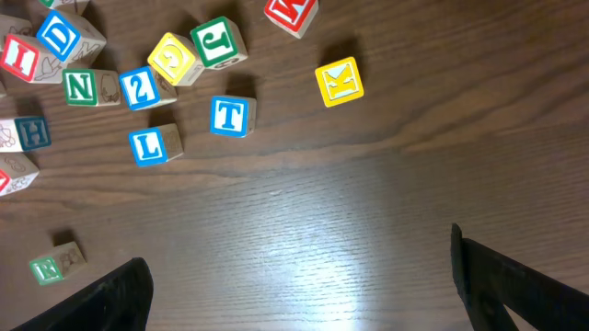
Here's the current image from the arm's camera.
> The white picture cube at [19, 171] vs the yellow block at [172, 59], which is nearer the lens?
yellow block
